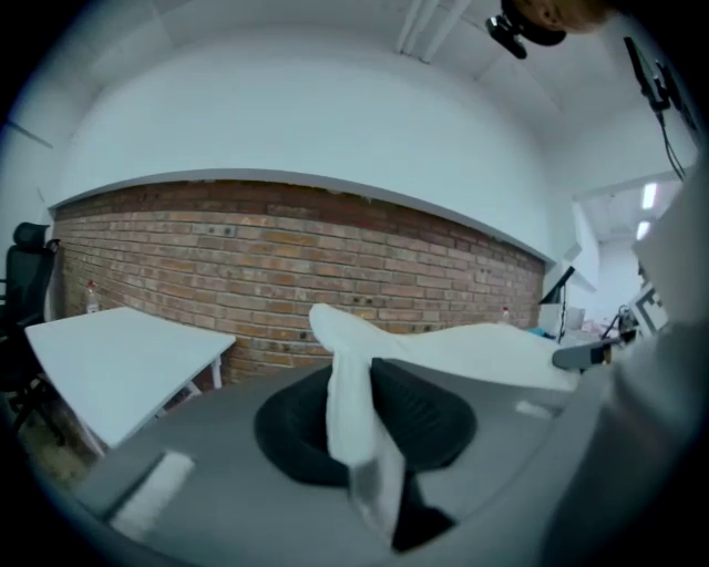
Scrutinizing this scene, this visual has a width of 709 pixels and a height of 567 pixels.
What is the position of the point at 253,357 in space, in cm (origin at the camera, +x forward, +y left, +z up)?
(63.1, 45.7, -35.2)

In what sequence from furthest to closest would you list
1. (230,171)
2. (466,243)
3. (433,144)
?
(466,243)
(433,144)
(230,171)

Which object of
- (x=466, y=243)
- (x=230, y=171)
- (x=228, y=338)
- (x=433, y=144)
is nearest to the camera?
(x=230, y=171)

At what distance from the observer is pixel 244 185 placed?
601 mm

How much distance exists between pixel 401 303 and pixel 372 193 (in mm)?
518

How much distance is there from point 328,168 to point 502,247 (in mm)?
1224

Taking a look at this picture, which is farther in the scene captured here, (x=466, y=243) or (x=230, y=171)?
(x=466, y=243)

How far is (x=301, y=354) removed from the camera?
2.230 ft

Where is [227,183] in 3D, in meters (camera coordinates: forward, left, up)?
(0.581, 0.580, 0.432)

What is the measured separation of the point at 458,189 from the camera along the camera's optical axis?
67.5 cm

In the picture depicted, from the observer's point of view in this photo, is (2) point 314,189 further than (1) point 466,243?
No

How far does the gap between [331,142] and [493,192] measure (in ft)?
3.01

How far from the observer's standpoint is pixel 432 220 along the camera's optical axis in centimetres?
80.3

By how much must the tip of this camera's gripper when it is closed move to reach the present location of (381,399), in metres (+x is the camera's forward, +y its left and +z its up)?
(-0.024, -0.008, -0.019)

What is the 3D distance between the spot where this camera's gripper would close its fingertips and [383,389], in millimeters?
29

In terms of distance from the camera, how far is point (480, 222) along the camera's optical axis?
71.7 centimetres

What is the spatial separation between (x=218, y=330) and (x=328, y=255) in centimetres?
59.8

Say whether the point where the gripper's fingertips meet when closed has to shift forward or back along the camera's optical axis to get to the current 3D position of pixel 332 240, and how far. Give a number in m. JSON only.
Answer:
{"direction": "forward", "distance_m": 0.589}

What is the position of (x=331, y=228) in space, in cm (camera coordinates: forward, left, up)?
(69.6, 10.3, 21.5)

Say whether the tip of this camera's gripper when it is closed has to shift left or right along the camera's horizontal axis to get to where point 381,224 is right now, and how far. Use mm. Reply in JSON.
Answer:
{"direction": "right", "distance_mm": 112}

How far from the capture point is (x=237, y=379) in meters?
0.61

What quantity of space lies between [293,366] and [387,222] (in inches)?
31.17

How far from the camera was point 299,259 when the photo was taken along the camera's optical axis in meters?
0.67

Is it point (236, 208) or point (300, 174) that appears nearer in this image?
point (300, 174)

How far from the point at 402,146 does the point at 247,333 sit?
3.492 ft

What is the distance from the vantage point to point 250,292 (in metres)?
0.63

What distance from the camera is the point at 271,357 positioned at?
25.58 inches
